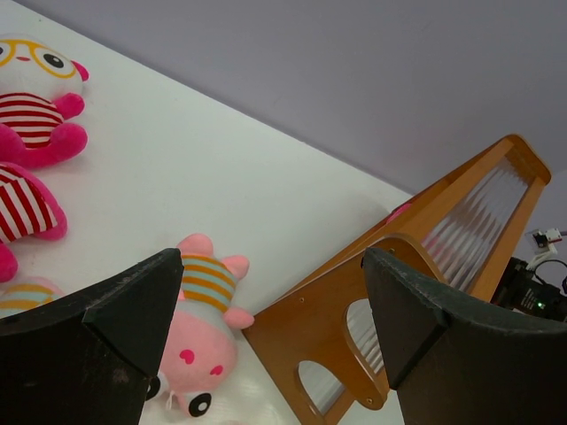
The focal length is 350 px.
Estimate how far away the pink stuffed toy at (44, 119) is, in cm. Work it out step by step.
Physical size ≈ 16.0 cm
Edges: (44, 44), (44, 166)
Size in pixels = 166 − 44 = 122 px
Distance = focal length × physical size / size in pixels = 350 × 16.0 / 122 = 45.9 cm
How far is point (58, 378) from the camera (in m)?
0.07
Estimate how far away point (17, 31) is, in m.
0.52
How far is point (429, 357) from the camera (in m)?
0.09
